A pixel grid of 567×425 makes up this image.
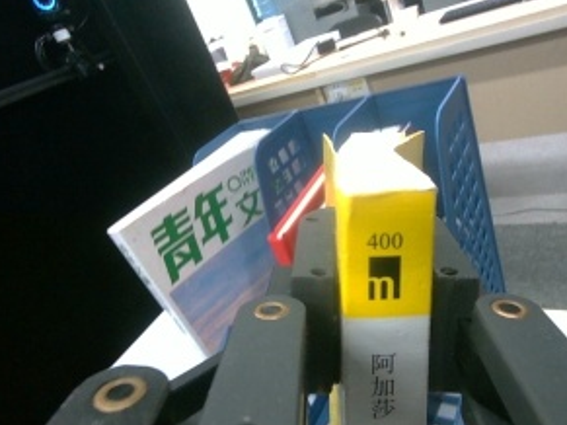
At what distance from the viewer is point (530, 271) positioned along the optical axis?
1330mm

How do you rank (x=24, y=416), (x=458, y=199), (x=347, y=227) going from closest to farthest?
(x=347, y=227)
(x=458, y=199)
(x=24, y=416)

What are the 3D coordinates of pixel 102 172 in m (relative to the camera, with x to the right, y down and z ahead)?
(-0.618, -0.138, 1.531)

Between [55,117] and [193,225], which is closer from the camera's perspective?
[193,225]

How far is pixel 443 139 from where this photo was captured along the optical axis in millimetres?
282

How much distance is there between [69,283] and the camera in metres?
1.424

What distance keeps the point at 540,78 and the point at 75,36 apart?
149.3 centimetres

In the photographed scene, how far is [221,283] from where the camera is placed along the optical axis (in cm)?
42.1

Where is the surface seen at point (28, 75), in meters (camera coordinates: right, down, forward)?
(-0.770, -0.419, 1.373)

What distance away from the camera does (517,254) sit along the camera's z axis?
1.418 meters

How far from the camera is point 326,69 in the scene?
1.626 metres

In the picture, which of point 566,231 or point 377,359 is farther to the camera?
point 566,231

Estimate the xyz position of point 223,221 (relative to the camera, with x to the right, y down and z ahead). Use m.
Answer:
(-0.057, 0.009, 0.418)

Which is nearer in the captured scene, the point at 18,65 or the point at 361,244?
the point at 361,244

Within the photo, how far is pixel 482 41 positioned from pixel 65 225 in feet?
4.753

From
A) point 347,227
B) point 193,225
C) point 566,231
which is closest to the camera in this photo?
point 347,227

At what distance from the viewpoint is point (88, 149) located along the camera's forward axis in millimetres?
1494

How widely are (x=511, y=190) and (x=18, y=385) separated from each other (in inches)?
74.78

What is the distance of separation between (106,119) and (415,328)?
5.386 feet

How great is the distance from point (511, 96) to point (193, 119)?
3.710 ft

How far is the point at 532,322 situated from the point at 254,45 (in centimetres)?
229.5

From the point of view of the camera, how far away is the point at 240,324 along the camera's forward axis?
6.8cm

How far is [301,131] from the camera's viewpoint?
1.409ft
